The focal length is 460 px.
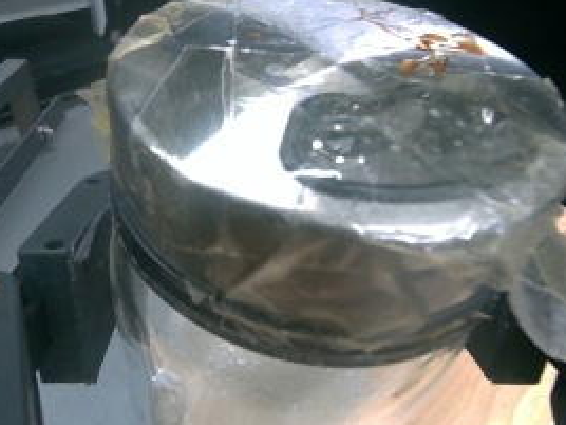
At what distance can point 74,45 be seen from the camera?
128.3 centimetres

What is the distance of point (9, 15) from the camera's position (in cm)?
138.5

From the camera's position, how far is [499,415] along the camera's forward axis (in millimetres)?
282

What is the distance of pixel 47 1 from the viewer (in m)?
1.401

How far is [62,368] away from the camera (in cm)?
7.7

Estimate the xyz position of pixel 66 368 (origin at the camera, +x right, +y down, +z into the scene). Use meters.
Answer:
(-0.038, 0.027, 0.077)

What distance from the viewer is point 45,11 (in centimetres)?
142.1

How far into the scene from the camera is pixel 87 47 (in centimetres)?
128.3

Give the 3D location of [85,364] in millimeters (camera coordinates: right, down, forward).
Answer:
(-34, 27, 77)

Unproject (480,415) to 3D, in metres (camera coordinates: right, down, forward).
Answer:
(0.113, 0.117, 0.280)

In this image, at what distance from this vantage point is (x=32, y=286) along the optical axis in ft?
0.236

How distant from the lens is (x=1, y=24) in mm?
1370
